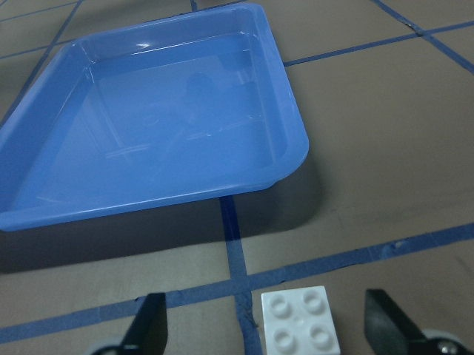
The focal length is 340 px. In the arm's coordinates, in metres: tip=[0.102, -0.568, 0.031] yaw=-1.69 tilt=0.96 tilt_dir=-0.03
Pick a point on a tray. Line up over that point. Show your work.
Tray: at (173, 110)
Spot straight below the gripper: (265, 307)
Offset right in the picture: about -0.077 m
Offset up in the picture: about 0.223 m
Picture right, in the arm's axes = (cos(yaw), sin(yaw)) = (cos(-1.69), sin(-1.69)) = (-0.119, -0.993)
Picture up, in the arm's axes = (-sin(yaw), cos(yaw)) = (0.993, -0.119)
Move = offset right * picture right + offset up * picture up = -0.077 * (-0.119, -0.993) + 0.223 * (0.993, -0.119) = (0.231, 0.050) m
Target = tip + move = (0.102, -0.568) + (0.231, 0.050) = (0.333, -0.518) m
Distance to move = sqrt(0.231^2 + 0.050^2) = 0.236 m
Already lined up (within 0.02 m)? 0.236 >= 0.02, so no
